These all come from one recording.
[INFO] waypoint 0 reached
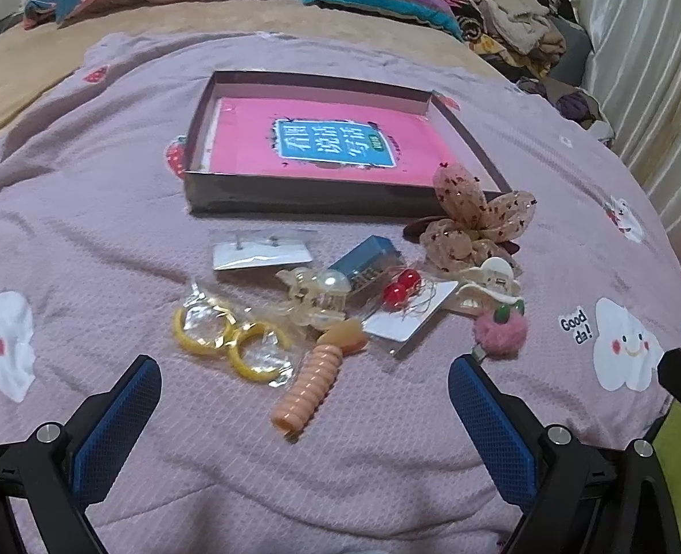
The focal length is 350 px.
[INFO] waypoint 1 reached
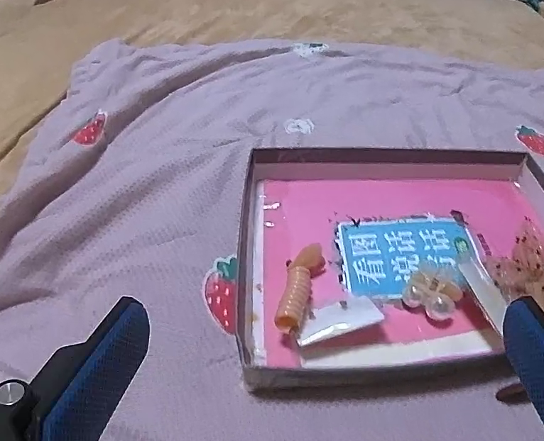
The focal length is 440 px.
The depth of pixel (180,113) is 0.51 m.
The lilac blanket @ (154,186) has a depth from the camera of 0.42 m.
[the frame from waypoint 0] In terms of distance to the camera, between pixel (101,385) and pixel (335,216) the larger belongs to pixel (335,216).
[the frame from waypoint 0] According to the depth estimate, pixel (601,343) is 0.27 m from the camera.
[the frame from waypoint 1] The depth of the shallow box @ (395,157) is 0.43 m.
